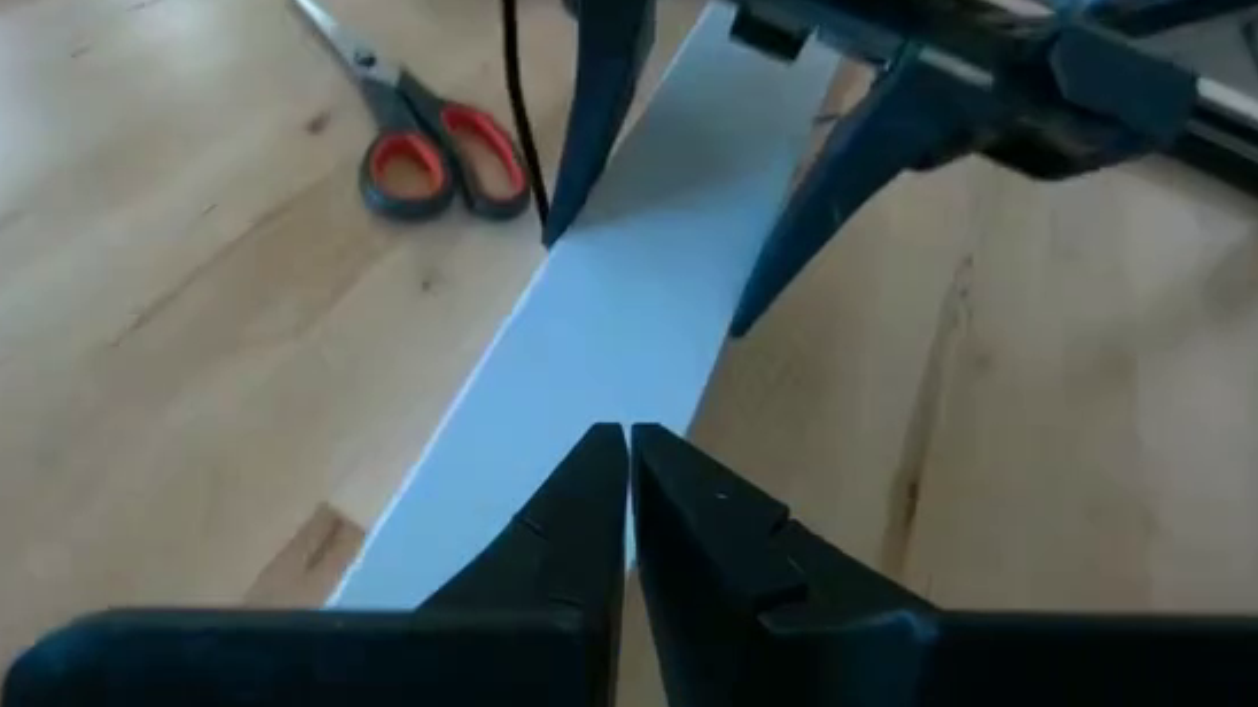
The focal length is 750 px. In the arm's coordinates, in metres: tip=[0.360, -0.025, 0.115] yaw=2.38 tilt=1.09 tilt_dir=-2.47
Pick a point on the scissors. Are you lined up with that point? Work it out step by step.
Scissors: pixel (416, 129)
Where the gripper would land if it went straight down: (480, 699)
Error right in the image ≈ -0.047 m
Error up in the image ≈ 0.226 m
Image right, in the arm's axes = (cos(yaw), sin(yaw)) = (cos(2.38), sin(2.38)) = (-0.724, 0.690)
Image up, in the arm's axes = (-sin(yaw), cos(yaw)) = (-0.690, -0.724)
Move = error right · image right + error up · image up = -0.047 · (-0.724, 0.690) + 0.226 · (-0.690, -0.724) = (-0.122, -0.196) m
New position = tip + move = (0.360, -0.025) + (-0.122, -0.196) = (0.238, -0.221) m
Length of the move = √((-0.122)² + (-0.196)²) = 0.231 m
Lined up (within 0.02 m)? 0.231 ≥ 0.02, so no
